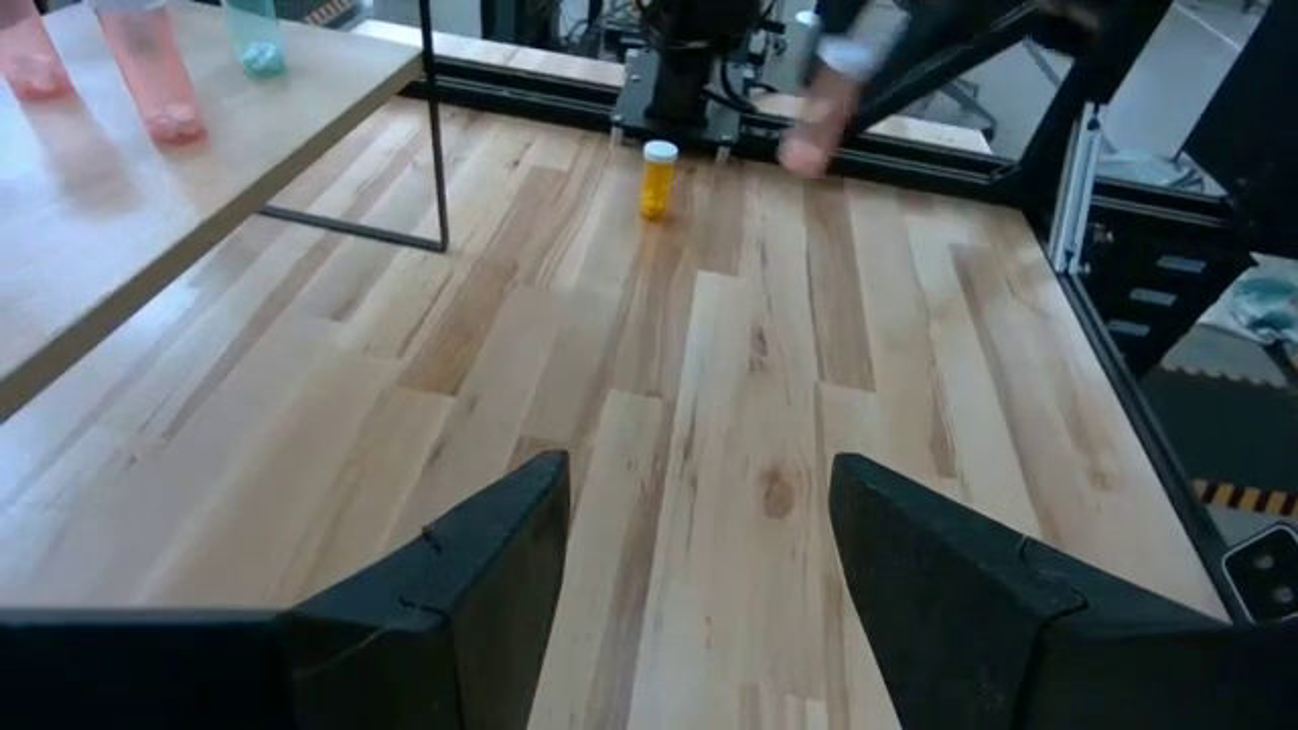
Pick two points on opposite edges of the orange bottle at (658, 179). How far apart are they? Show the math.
Real size ≈ 6.6 cm
Edge pixels: (655, 222), (661, 141)
Apparent size = √((661 − 655)² + (222 − 141)²) = 81 px
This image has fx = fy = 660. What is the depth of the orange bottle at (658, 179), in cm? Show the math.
Distance from the camera = focal length × real size ÷ apparent size = 660 × 6.6 ÷ 81 = 53.8 cm
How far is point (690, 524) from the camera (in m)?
0.353
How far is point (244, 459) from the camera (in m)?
0.347
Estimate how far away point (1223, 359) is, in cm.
185.7
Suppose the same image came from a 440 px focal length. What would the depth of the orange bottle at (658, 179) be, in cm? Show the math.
Distance from the camera = focal length × real size ÷ apparent size = 440 × 6.6 ÷ 81 = 35.9 cm
